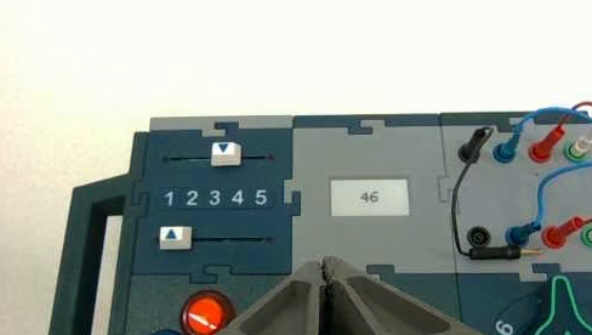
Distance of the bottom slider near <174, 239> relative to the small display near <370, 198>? Roughly 4.9 inches in a straight line.
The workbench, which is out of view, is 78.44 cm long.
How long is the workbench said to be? The workbench is said to be 78.44 cm long.
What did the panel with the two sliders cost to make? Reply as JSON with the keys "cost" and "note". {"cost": null, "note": "The photo can't show what the panel cost to make."}
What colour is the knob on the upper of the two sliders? White, with a blue triangle
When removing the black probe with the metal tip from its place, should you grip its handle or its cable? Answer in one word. Handle
